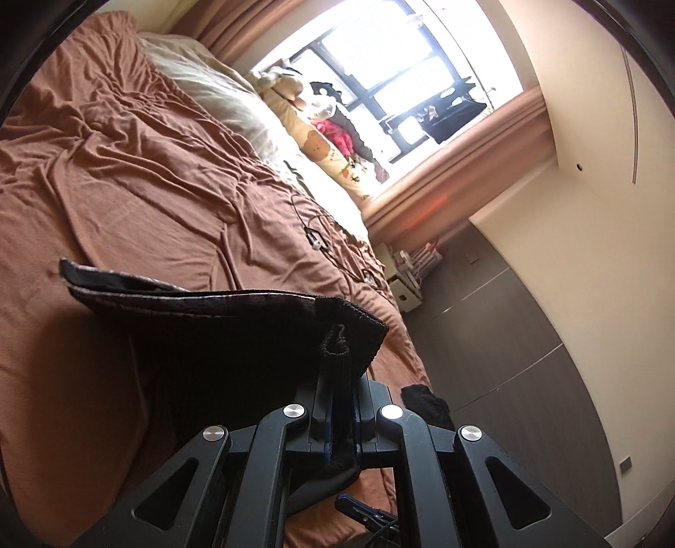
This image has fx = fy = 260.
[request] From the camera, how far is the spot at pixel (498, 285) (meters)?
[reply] 1.657 m from the camera.
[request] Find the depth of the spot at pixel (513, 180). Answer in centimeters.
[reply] 170.2 cm from the camera.
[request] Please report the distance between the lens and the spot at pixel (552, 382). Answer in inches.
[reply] I'd estimate 43.6 in.
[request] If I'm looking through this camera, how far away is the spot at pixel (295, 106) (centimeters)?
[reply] The camera is 126.8 cm from the spot at pixel (295, 106).
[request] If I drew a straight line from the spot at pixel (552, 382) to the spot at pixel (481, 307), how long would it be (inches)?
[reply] roughly 30.4 in
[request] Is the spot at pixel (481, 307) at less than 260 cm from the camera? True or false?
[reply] True
